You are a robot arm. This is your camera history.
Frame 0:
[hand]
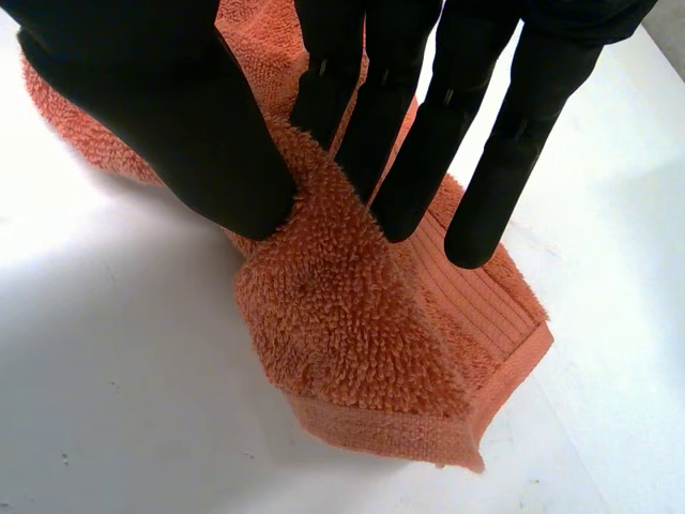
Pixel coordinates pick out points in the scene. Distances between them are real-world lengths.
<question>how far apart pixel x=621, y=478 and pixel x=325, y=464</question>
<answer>6.3 inches.</answer>
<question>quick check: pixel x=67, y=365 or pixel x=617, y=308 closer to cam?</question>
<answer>Pixel x=67, y=365.</answer>
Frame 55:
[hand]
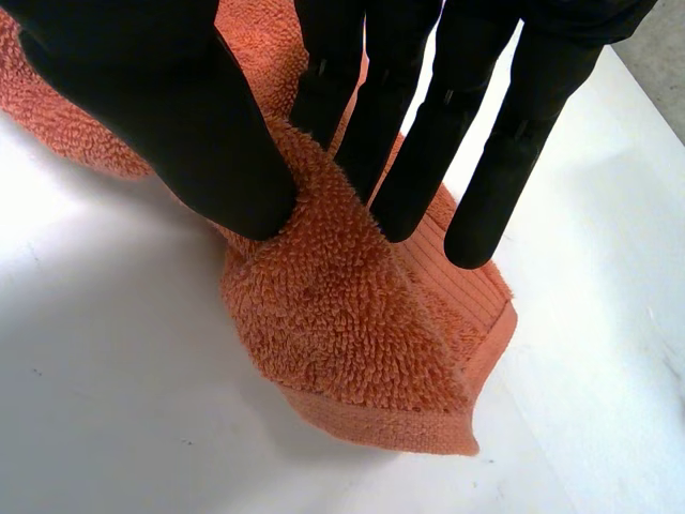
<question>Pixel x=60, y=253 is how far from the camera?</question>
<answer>5.3 inches.</answer>
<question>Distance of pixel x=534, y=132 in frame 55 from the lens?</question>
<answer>4.9 inches.</answer>
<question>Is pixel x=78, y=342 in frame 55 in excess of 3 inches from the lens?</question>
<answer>Yep.</answer>
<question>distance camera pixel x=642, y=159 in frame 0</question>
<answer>14.6 inches.</answer>
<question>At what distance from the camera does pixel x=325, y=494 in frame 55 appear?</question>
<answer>5.7 inches.</answer>
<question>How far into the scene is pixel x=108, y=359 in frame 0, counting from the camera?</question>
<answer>5.1 inches.</answer>
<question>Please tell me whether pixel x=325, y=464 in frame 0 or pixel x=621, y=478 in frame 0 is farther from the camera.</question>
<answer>Pixel x=621, y=478 in frame 0.</answer>
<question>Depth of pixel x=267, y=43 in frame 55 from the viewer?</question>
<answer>7.0 inches.</answer>
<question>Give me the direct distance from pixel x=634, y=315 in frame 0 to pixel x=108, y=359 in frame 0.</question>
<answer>11.5 inches.</answer>
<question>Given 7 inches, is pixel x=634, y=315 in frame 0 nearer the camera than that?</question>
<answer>Nope.</answer>
